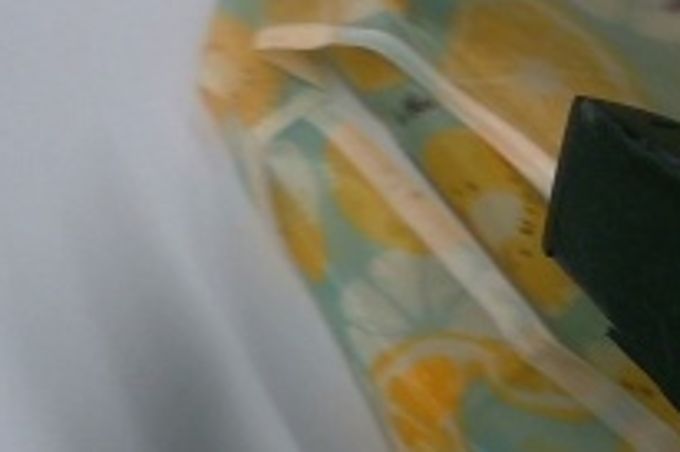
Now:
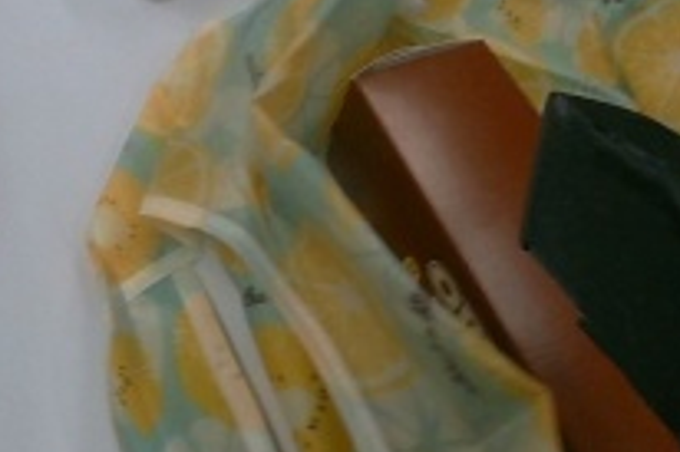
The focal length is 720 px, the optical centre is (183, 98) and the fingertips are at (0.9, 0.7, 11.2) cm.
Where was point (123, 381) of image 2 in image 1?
[281, 228]
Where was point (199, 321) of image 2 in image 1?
[352, 150]
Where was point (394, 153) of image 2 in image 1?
out of view
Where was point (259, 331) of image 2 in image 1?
[428, 144]
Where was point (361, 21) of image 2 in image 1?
out of view
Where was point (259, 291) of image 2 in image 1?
[422, 98]
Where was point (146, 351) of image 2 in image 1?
[296, 195]
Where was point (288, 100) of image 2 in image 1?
out of view
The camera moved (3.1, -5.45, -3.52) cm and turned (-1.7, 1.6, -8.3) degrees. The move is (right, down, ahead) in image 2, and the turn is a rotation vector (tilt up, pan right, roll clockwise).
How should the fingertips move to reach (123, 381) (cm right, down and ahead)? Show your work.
In image 1: (281, 228)
Lens distortion: small
With the camera's turn undone = (281, 228) rotated by (1.7, -1.6, 8.3) degrees = (242, 217)
Parallax in y = 217 - 381 = -164 px
Pixels from centre = 217 - 98 = 119 px
Depth = (focal length * move down - pixels from centre * move ahead) / parallax = (720 * (-5.45) - 119 * (-3.52)) / (-164) = (-3924 - (-418.88)) / (-164) = -3505.12 / (-164) = 21.4 cm
Right of the camera = (x - centre x) * depth / focal length = (123 - 183) * 21.4 / 720 = -1.8 cm
Down from the camera = (y - centre y) * depth / focal length = (381 - 98) * 21.4 / 720 = 8.4 cm
From the fingertips = (right, down, depth) - fingertips = (-1.8, 8.4, 21.4) - (0.9, 0.7, 11.2) = (-2.7, 7.7, 10.2) cm
Would the fingertips close on that exact spot? no
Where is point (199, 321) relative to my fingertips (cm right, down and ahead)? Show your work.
In image 1: (352, 150)
Lens distortion: small
With the camera's turn undone = (352, 150) rotated by (1.7, -1.6, 8.3) degrees = (323, 151)
Parallax in y = 151 - 321 = -170 px
Pixels from centre = 151 - 98 = 53 px
Depth = (focal length * move down - pixels from centre * move ahead) / parallax = (720 * (-5.45) - 53 * (-3.52)) / (-170) = (-3924 - (-186.56)) / (-170) = -3737.44 / (-170) = 22.0 cm
Right of the camera = (x - centre x) * depth / focal length = (199 - 183) * 22.0 / 720 = 0.5 cm
Down from the camera = (y - centre y) * depth / focal length = (321 - 98) * 22.0 / 720 = 6.8 cm
From the fingertips = (right, down, depth) - fingertips = (0.5, 6.8, 22.0) - (0.9, 0.7, 11.2) = (-0.4, 6.1, 10.8) cm
Would the fingertips close on that exact spot? no
